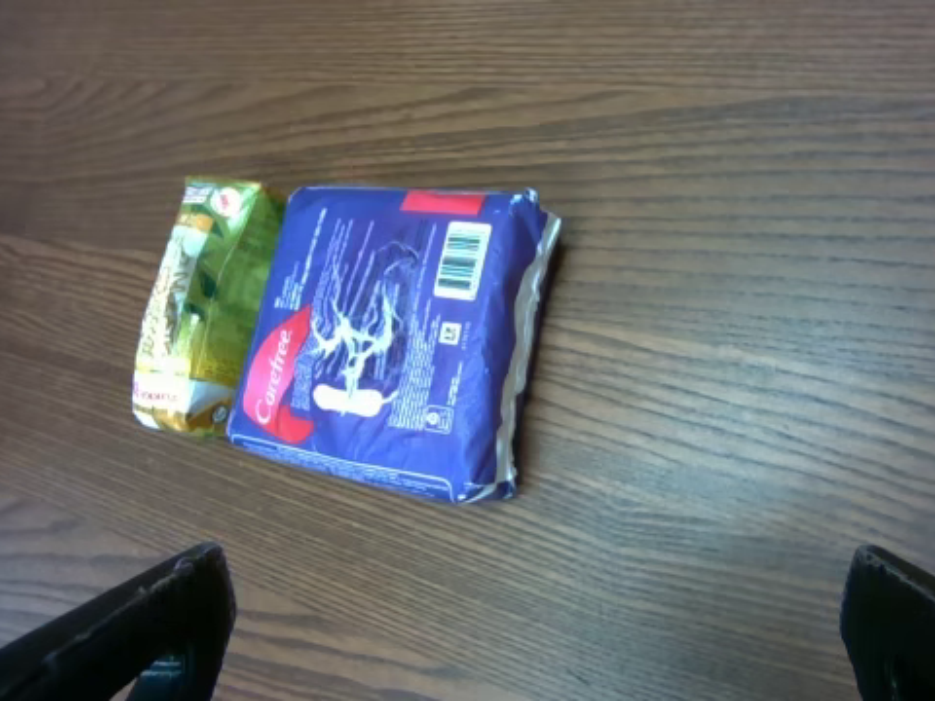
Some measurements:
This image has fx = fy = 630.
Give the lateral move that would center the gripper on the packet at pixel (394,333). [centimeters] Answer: 5.8 cm left
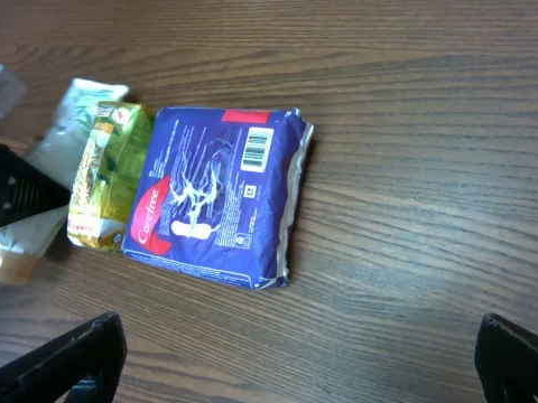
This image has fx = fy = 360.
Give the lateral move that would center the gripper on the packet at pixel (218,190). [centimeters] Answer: 5.8 cm left
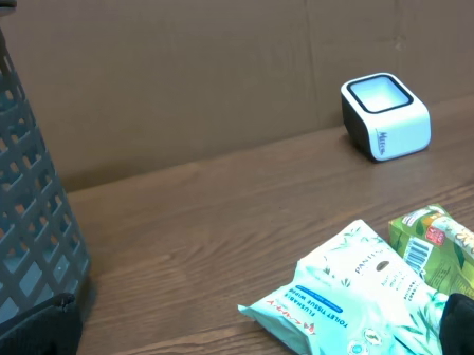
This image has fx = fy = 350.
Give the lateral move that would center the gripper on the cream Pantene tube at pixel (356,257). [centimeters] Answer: 8.7 cm right
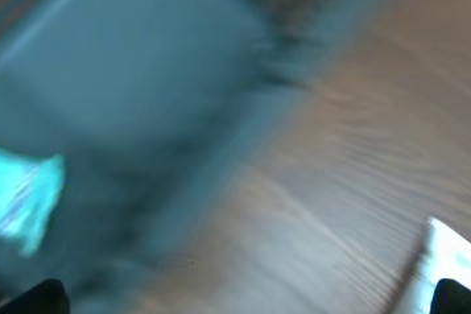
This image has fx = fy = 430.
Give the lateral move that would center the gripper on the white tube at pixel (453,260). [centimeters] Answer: 21.0 cm right
